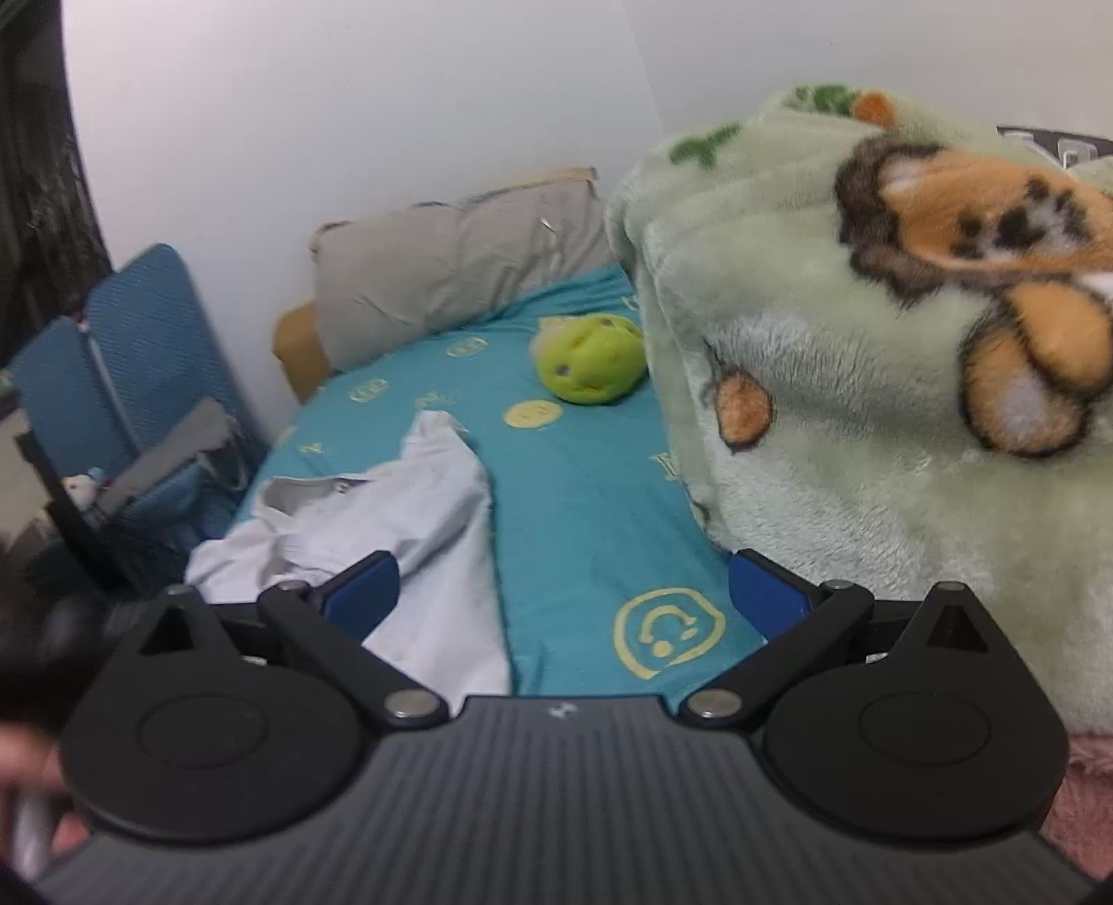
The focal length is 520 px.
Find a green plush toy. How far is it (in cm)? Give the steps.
Location: (589, 359)
Endpoints: (584, 315), (592, 404)
Size in pixels = sqrt((592 - 584)**2 + (404 - 315)**2) = 89 px
Real size ~ 11.2 cm
Distance = focal length * real size / size in pixels = 520 * 11.2 / 89 = 65.4 cm
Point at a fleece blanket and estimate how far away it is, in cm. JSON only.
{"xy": [875, 290], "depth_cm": 15.6}
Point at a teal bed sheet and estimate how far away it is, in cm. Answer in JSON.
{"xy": [612, 585], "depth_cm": 35.8}
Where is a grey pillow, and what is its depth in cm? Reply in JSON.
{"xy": [400, 278], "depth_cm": 101.8}
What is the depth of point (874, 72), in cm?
52.6
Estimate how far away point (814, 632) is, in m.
0.072
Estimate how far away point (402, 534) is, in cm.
43.4
